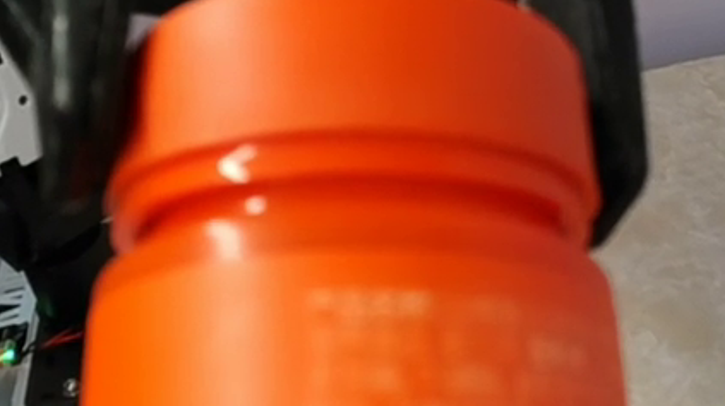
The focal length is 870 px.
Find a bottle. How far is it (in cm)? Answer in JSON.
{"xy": [355, 381], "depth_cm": 5.8}
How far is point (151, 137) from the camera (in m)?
0.074
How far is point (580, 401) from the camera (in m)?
0.063
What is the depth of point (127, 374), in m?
0.066
